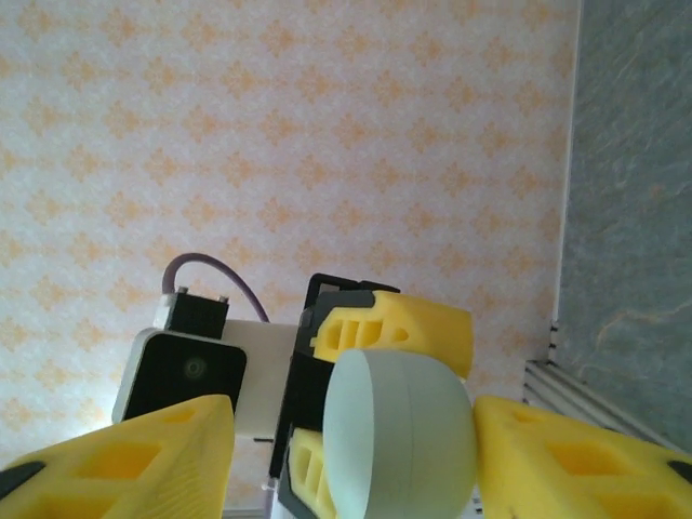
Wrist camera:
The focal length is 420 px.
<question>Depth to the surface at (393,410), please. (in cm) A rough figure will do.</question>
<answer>8 centimetres</answer>
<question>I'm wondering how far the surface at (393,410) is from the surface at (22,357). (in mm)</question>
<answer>852 millimetres</answer>
